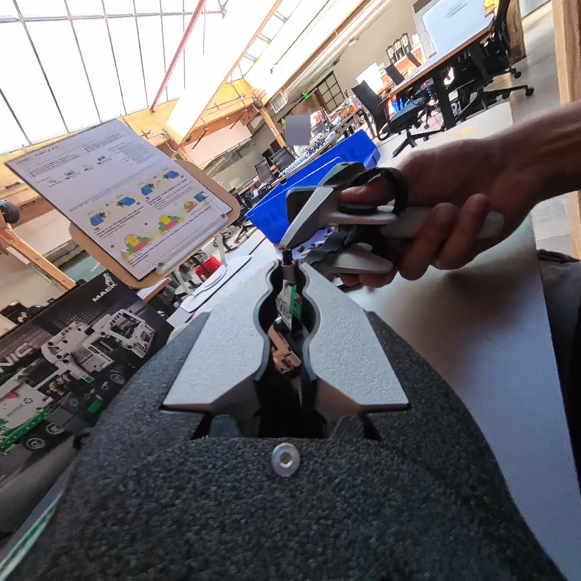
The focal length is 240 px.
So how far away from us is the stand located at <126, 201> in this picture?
approximately 22.9 in
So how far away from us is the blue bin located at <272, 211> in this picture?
approximately 22.9 in
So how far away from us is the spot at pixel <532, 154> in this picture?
approximately 6.8 in
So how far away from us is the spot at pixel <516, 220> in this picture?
approximately 7.1 in
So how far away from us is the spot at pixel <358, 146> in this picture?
approximately 23.5 in
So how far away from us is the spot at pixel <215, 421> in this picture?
approximately 2.3 in
